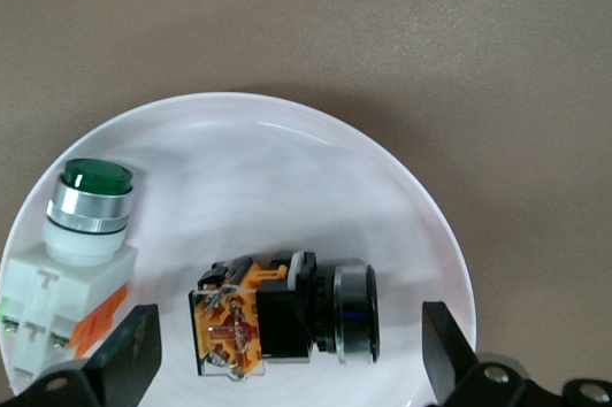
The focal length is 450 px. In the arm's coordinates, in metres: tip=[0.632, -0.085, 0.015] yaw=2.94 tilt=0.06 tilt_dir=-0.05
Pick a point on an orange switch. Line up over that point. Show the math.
Orange switch: pixel (283, 319)
Going straight down, the gripper lands at: (290, 310)
Offset right in the image: about -0.002 m
Offset up in the image: about 0.001 m
Image right, in the arm's axes = (cos(yaw), sin(yaw)) = (cos(2.94), sin(2.94)) = (-0.980, 0.200)
Image up, in the arm's axes = (-sin(yaw), cos(yaw)) = (-0.200, -0.980)
Move = offset right * image right + offset up * image up = -0.002 * (-0.980, 0.200) + 0.001 * (-0.200, -0.980) = (0.002, -0.001) m
New position = tip + move = (0.632, -0.085) + (0.002, -0.001) = (0.634, -0.086) m
Distance to move = sqrt(0.002^2 + (-0.001)^2) = 0.002 m
Already lined up (within 0.02 m)? 0.002 < 0.02, so yes
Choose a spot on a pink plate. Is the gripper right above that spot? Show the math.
Pink plate: pixel (295, 170)
Going straight down, the gripper lands at: (290, 310)
Offset right in the image: about 0.001 m
Offset up in the image: about 0.049 m
Image right, in the arm's axes = (cos(yaw), sin(yaw)) = (cos(2.94), sin(2.94)) = (-0.980, 0.200)
Image up, in the arm's axes = (-sin(yaw), cos(yaw)) = (-0.200, -0.980)
Move = offset right * image right + offset up * image up = 0.001 * (-0.980, 0.200) + 0.049 * (-0.200, -0.980) = (-0.011, -0.048) m
New position = tip + move = (0.632, -0.085) + (-0.011, -0.048) = (0.621, -0.133) m
Distance to move = sqrt((-0.011)^2 + (-0.048)^2) = 0.049 m
Lined up (within 0.02 m)? 0.049 >= 0.02, so no
